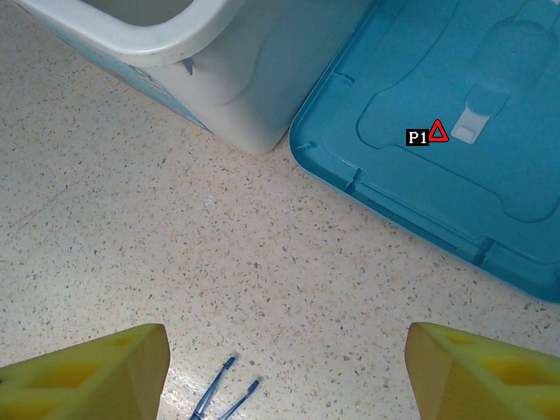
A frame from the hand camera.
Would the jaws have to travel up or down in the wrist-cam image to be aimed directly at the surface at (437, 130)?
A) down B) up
B)
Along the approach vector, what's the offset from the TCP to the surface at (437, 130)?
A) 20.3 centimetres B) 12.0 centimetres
A)
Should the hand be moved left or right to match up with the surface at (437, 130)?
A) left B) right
B)
